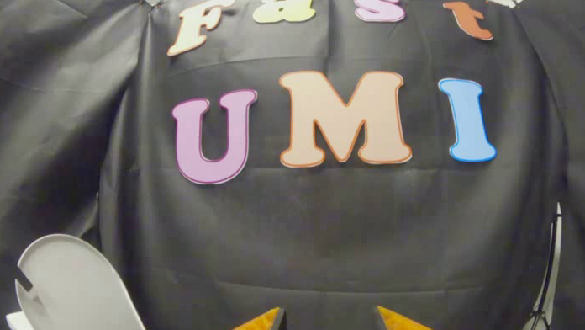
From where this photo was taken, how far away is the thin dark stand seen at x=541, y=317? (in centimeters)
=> 51.9
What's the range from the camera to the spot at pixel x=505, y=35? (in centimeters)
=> 72.7
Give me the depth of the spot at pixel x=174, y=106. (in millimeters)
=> 880
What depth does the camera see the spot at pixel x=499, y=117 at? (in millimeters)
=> 654
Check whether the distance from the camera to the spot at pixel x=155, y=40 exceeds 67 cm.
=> yes
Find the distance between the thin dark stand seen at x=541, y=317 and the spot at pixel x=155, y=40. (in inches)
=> 85.5
